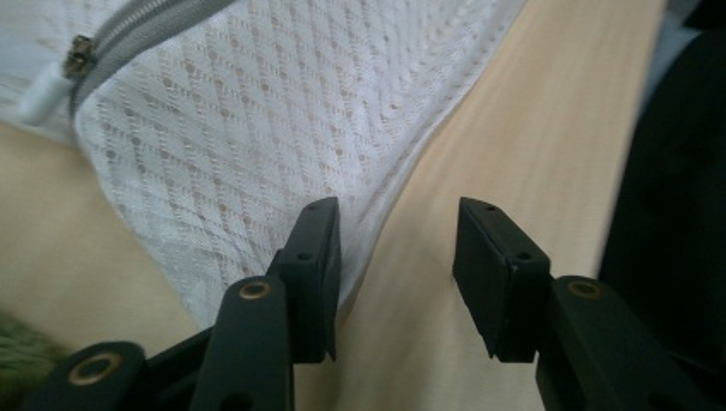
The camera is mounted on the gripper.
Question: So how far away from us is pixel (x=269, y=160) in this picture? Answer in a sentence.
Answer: Looking through the camera, pixel (x=269, y=160) is about 12.1 cm away.

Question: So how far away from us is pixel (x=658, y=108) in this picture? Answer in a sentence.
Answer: Looking through the camera, pixel (x=658, y=108) is about 21.5 cm away.

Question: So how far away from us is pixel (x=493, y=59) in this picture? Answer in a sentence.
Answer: Looking through the camera, pixel (x=493, y=59) is about 15.1 cm away.

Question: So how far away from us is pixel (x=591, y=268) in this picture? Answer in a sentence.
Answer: Looking through the camera, pixel (x=591, y=268) is about 12.4 cm away.

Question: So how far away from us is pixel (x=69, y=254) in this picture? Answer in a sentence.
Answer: Looking through the camera, pixel (x=69, y=254) is about 10.4 cm away.

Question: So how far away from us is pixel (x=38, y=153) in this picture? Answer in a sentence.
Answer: Looking through the camera, pixel (x=38, y=153) is about 11.3 cm away.

